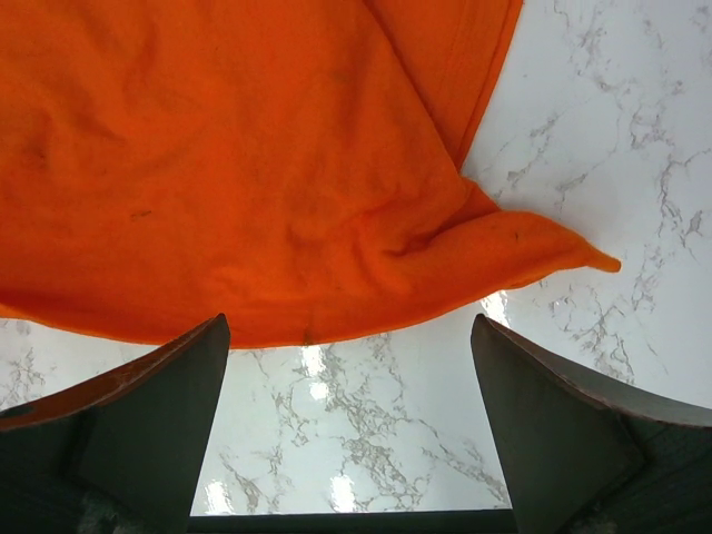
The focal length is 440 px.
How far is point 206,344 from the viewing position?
0.421ft

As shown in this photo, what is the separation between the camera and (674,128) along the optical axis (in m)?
0.219

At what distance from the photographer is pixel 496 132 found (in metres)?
0.235

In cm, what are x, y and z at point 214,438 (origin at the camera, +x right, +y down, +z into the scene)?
(-10.2, 12.4, 31.4)

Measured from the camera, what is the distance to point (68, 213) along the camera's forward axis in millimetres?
290

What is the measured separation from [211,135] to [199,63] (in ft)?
0.134

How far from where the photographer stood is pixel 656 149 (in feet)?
0.729

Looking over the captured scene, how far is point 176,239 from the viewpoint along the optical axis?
27.7 cm

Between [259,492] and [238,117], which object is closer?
[238,117]

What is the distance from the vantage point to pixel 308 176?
253mm

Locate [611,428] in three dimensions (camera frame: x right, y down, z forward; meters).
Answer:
(0.042, 0.026, 0.070)

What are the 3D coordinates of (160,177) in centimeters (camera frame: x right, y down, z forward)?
(-12.1, -5.7, 27.2)

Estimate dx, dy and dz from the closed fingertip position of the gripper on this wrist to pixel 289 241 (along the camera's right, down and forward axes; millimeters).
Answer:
(-37, -37, 115)

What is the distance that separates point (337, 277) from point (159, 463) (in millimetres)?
175

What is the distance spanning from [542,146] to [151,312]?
263mm

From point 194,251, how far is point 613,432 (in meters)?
0.255

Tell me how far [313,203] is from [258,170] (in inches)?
1.51

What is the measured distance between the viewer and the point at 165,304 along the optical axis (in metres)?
0.289

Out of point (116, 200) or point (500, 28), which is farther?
point (116, 200)

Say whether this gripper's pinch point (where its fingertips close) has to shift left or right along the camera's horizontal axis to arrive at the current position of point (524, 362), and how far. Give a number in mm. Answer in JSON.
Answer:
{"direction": "right", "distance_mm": 43}

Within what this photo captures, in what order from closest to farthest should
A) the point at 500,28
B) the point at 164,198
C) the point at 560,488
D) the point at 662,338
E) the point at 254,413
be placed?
1. the point at 560,488
2. the point at 500,28
3. the point at 662,338
4. the point at 164,198
5. the point at 254,413

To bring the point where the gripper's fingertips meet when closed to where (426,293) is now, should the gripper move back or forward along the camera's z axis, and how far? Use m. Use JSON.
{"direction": "forward", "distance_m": 0.096}

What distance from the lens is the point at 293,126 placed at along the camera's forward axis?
0.250 metres

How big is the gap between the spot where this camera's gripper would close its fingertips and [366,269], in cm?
10.9

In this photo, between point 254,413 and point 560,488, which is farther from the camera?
point 254,413

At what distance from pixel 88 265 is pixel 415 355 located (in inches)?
8.97

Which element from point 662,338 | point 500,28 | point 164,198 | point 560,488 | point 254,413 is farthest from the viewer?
point 254,413
